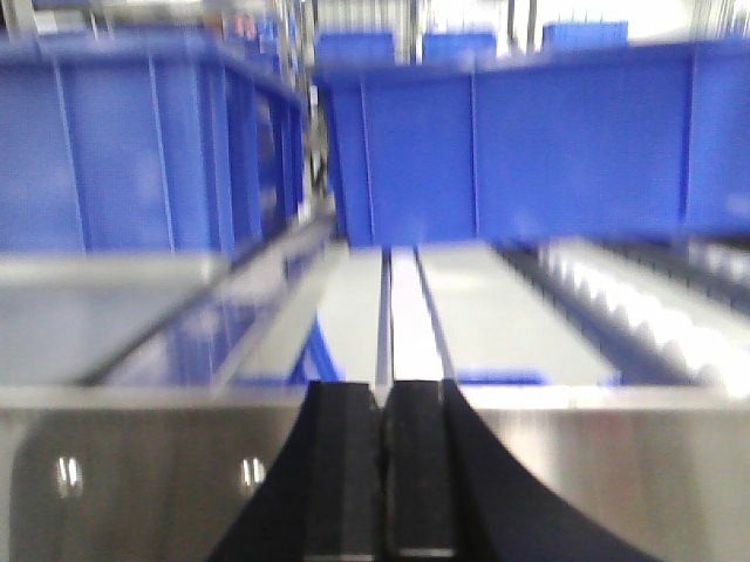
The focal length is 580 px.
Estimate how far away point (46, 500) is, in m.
0.191
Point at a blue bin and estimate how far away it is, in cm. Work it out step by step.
Location: (136, 146)
Opposite edges: (151, 32), (151, 249)
Size in the image = 249 - 32 = 217 px
Physical size ≈ 14.6 cm
Depth = focal length · physical size / size in the image = 580 · 14.6 / 217 = 39.0 cm
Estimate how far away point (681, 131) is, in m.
0.530
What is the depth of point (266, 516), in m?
0.075
